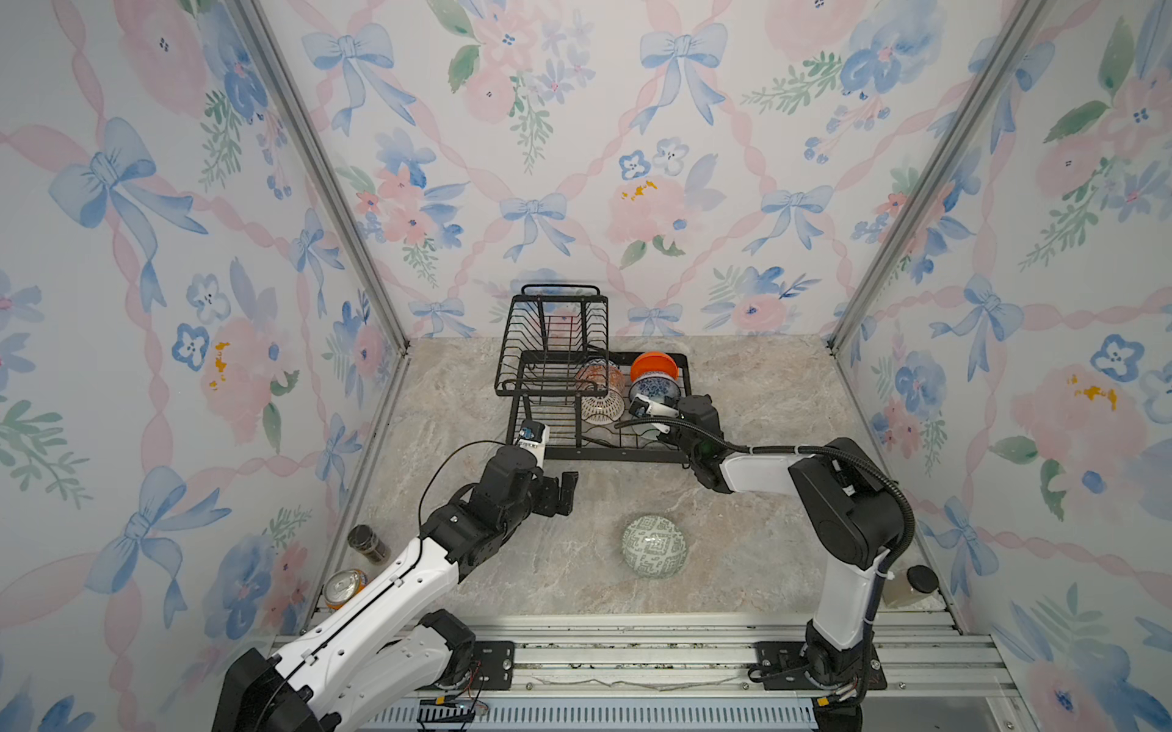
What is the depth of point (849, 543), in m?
0.506
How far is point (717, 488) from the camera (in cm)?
75.7
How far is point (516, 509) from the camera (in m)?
0.638
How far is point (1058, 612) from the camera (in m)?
0.669
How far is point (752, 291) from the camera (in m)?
1.145
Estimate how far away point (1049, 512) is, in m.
0.679
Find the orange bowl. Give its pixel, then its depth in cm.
(650, 362), 107.3 cm
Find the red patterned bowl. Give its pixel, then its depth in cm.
(599, 374), 82.1 cm
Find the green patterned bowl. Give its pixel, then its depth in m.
(654, 547), 0.873 m
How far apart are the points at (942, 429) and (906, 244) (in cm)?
41.0
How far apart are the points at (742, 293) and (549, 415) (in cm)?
57.8
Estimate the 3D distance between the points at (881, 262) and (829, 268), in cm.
10.6
